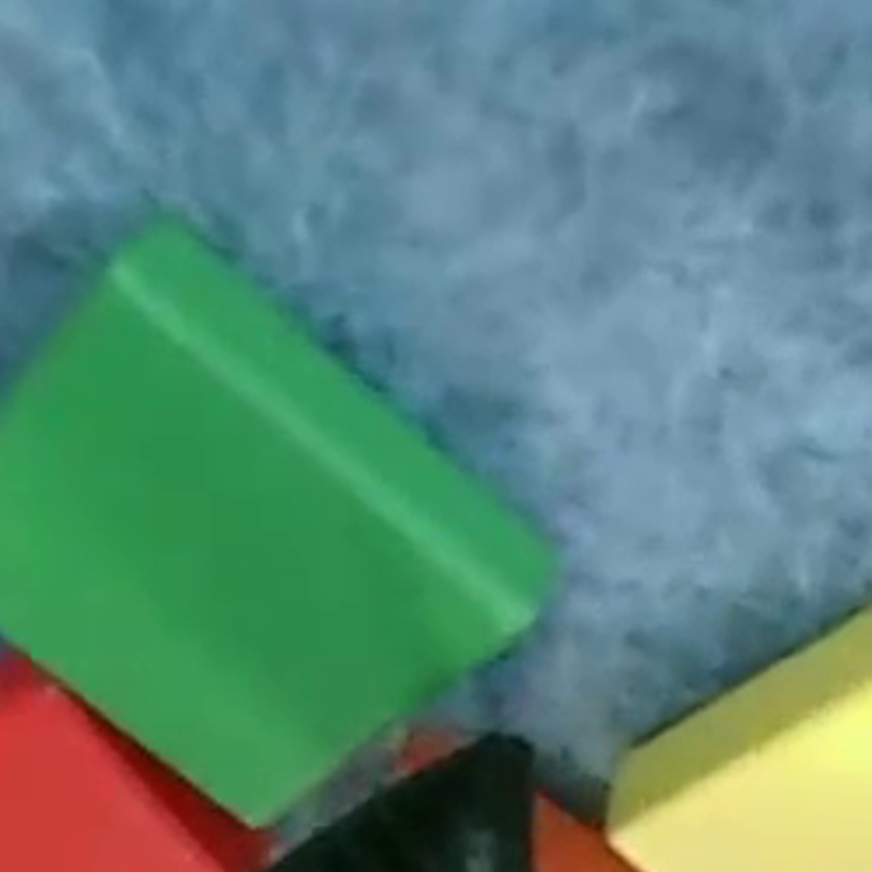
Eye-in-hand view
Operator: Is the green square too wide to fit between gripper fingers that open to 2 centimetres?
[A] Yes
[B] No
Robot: A
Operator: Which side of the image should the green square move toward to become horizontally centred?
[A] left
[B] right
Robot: B
